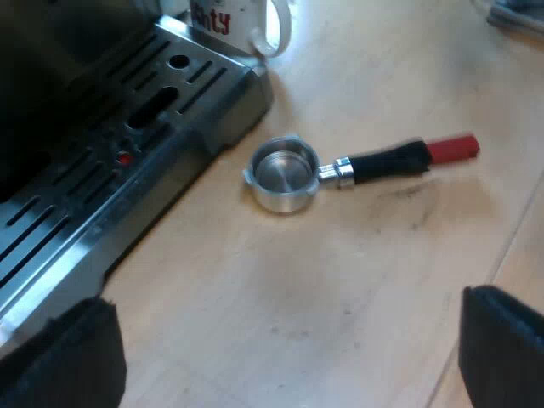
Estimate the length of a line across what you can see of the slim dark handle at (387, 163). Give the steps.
True size ~ 7.0 cm
Endpoints: (354, 171), (430, 154)
Apparent size = sqrt((430 - 354)**2 + (171 - 154)**2) = 78 px
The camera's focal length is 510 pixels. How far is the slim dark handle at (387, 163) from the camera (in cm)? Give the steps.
Depth = focal length * true size / apparent size = 510 * 7.0 / 78 = 45.8 cm
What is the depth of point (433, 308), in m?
0.40
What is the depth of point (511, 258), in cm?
42.3
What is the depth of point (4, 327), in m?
0.32
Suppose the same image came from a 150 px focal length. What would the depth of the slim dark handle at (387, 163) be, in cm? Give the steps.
Depth = focal length * true size / apparent size = 150 * 7.0 / 78 = 13.5 cm
